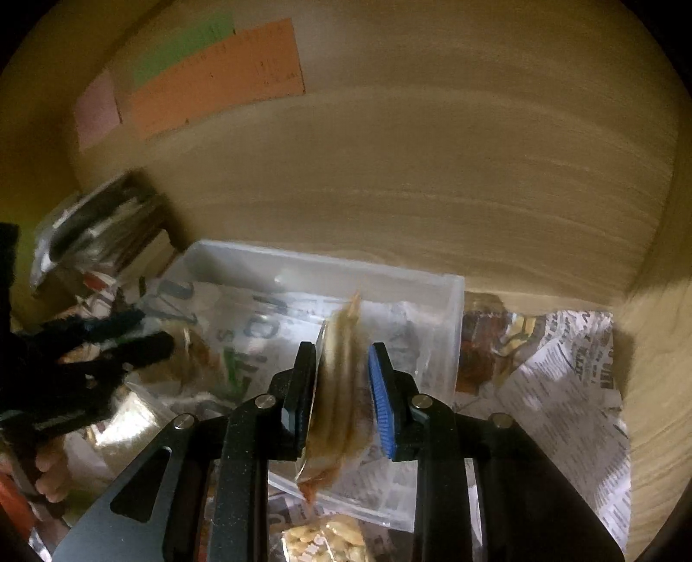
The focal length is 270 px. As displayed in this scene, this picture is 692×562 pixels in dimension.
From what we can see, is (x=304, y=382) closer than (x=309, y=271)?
Yes

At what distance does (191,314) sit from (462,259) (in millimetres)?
272

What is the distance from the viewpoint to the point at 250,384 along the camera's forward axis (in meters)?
0.210

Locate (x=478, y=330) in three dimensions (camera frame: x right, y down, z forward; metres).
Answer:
(0.128, 0.041, 0.220)

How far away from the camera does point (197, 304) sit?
10.37 inches

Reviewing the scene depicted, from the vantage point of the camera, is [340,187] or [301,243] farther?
[301,243]

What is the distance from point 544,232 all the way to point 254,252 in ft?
0.818

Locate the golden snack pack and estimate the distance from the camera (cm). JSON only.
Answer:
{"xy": [342, 372], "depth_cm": 10.4}

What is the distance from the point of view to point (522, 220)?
164 millimetres

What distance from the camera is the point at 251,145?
0.615 feet

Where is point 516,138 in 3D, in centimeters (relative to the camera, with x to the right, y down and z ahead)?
(11.6, -9.6, 12.6)

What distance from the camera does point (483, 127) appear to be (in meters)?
0.131

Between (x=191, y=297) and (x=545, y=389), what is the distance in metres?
0.358

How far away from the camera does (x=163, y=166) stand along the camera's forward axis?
0.221 metres

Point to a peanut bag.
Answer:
(325, 541)

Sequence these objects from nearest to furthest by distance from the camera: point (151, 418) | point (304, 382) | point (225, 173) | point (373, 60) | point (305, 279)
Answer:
point (304, 382)
point (373, 60)
point (151, 418)
point (225, 173)
point (305, 279)

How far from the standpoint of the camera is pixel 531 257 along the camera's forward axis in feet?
0.594

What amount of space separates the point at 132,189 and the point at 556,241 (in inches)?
17.53

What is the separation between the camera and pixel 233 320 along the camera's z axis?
27.0cm
